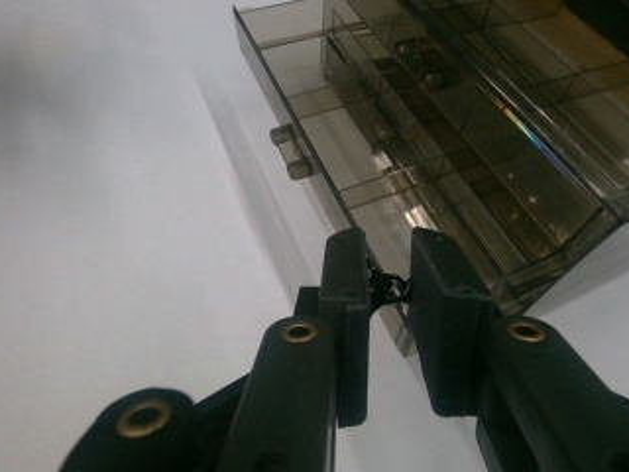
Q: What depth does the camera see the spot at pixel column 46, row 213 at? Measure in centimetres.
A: 25.2 cm.
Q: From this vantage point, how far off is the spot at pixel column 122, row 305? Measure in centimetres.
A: 22.3 cm.
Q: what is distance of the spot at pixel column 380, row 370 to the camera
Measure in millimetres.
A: 210 mm.
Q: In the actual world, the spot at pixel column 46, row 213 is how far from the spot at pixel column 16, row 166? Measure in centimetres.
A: 4.4 cm.
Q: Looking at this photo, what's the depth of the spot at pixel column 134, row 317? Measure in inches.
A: 8.7 in.
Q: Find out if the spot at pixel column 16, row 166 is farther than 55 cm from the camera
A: No.
